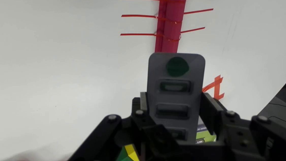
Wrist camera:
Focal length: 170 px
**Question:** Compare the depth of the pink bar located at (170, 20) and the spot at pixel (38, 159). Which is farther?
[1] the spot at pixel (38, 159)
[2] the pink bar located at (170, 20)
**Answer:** [1] the spot at pixel (38, 159)

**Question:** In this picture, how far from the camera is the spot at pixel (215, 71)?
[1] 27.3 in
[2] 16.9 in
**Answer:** [2] 16.9 in

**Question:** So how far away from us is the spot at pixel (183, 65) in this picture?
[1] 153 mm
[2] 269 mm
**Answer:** [1] 153 mm

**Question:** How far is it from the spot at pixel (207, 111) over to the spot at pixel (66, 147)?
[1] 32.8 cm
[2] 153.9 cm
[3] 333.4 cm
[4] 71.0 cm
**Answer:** [1] 32.8 cm

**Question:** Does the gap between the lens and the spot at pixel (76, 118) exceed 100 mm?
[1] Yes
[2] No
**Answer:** [1] Yes

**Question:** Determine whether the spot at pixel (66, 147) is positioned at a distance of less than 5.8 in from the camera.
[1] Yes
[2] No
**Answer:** [2] No

